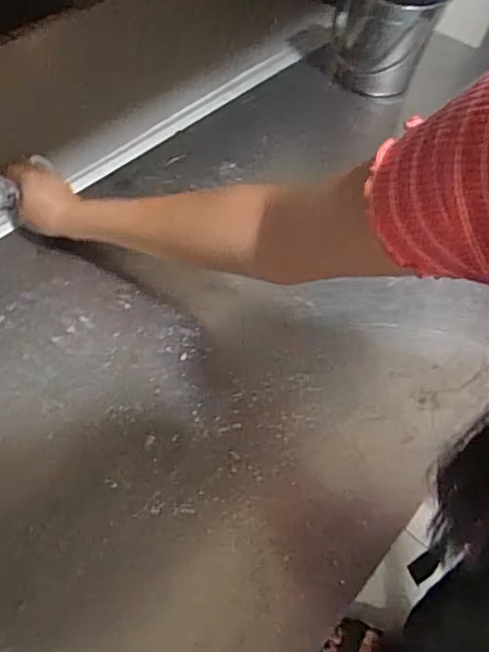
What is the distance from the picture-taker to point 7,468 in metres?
0.454

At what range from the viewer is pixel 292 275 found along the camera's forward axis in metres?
0.453

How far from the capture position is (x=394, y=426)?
529mm

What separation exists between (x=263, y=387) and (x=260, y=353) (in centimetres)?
3.6

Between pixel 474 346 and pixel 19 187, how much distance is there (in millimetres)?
484

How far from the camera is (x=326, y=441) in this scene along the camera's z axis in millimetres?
512

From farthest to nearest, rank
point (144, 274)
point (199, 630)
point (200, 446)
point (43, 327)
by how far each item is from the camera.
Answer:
1. point (144, 274)
2. point (43, 327)
3. point (200, 446)
4. point (199, 630)

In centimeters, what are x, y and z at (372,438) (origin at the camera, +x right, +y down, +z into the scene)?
(11.0, 9.8, 51.9)

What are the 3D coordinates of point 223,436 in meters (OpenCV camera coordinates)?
(-0.019, 0.095, 0.501)

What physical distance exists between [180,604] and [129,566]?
0.152 ft

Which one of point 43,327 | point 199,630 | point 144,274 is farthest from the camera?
point 144,274

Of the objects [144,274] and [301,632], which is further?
[144,274]

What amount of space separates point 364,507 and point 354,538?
0.028 meters

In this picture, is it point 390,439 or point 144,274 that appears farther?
point 144,274

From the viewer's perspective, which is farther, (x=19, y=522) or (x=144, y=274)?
(x=144, y=274)

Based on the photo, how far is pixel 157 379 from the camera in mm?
525

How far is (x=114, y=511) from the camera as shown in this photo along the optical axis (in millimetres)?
452

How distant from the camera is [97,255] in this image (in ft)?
1.980

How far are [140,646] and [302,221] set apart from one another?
12.85 inches

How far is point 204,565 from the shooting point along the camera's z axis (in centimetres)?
44.6

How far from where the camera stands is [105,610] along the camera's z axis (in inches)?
16.44

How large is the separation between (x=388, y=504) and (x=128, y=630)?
0.734ft

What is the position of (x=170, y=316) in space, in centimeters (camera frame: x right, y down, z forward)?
(-7.5, -0.9, 57.1)
